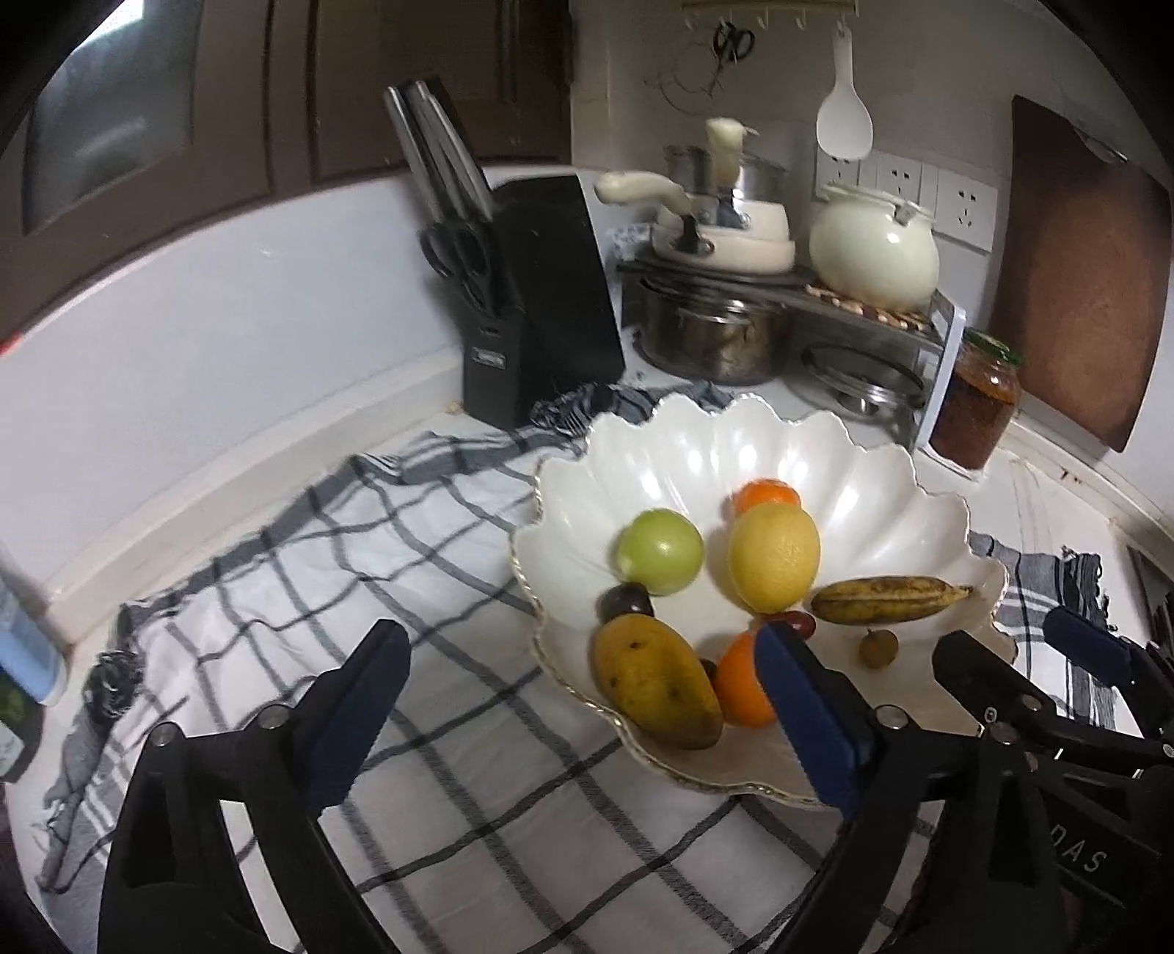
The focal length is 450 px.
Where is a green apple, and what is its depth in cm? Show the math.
Location: (660, 550)
Edges: (619, 533), (700, 570)
Span in pixels = sqrt((700 - 619)^2 + (570 - 533)^2) = 89 px
True span ≈ 5.0 cm
Depth = focal length * true span / span in pixels = 450 * 5.0 / 89 = 25.3 cm
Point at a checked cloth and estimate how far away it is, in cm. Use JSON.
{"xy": [308, 558], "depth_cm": 27.7}
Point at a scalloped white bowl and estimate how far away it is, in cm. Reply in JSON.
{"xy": [734, 455], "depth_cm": 31.7}
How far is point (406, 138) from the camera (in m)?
0.247
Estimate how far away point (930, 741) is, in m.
0.053
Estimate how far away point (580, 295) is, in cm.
38.6
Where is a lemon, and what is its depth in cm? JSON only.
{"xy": [775, 562], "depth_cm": 21.9}
